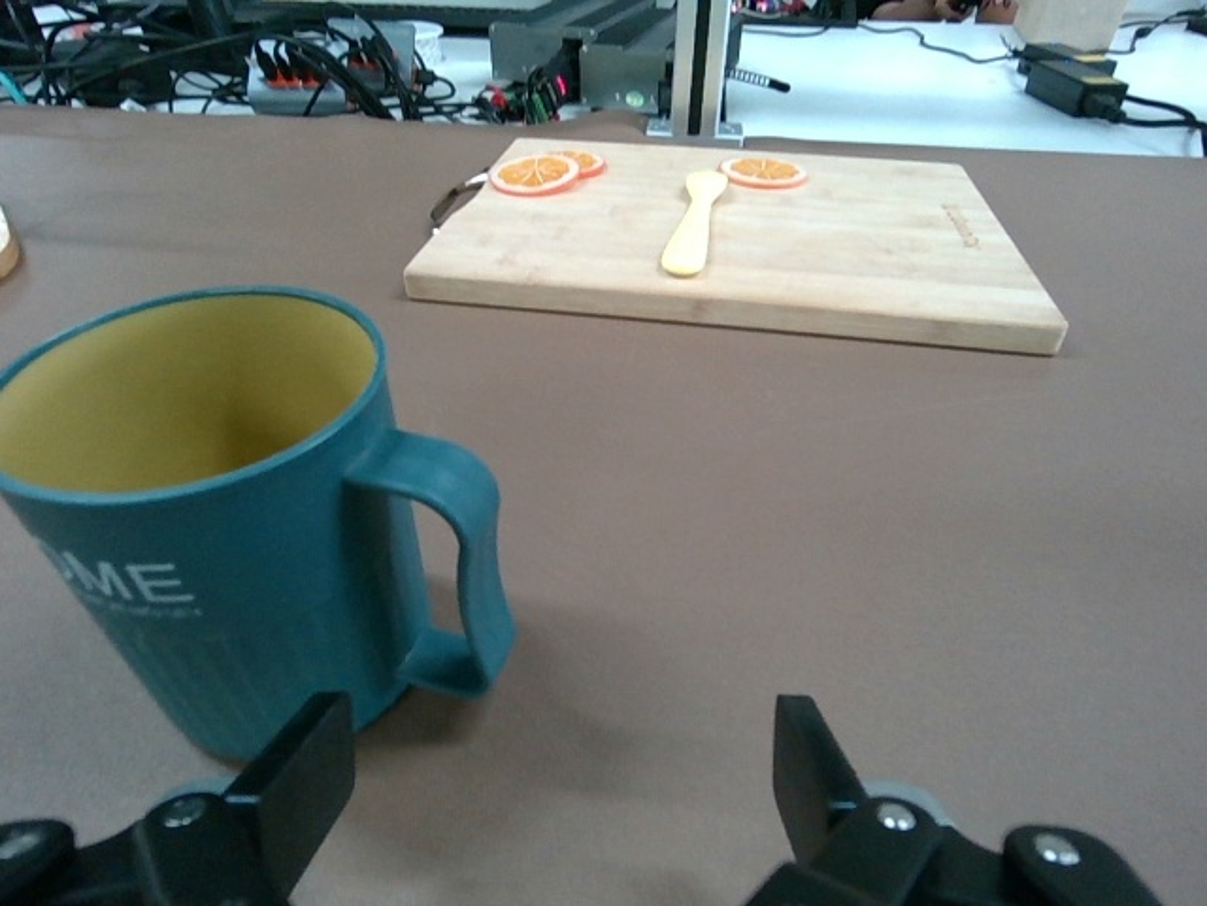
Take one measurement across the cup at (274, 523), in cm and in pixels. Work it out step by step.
Physical size ≈ 12.2 cm
Edge pixels: (115, 314), (403, 692)
Size in the image = √((403 - 115)² + (692 - 314)²) = 475 px
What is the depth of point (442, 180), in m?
0.532
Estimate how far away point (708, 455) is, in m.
0.292
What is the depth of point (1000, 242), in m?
0.418
